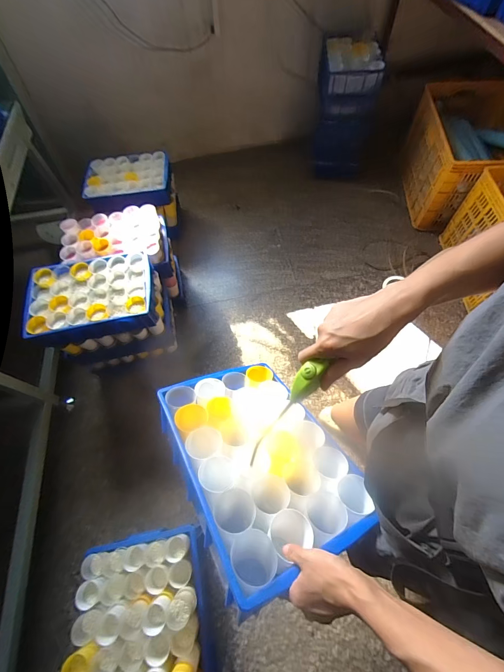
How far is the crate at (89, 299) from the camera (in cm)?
104.4
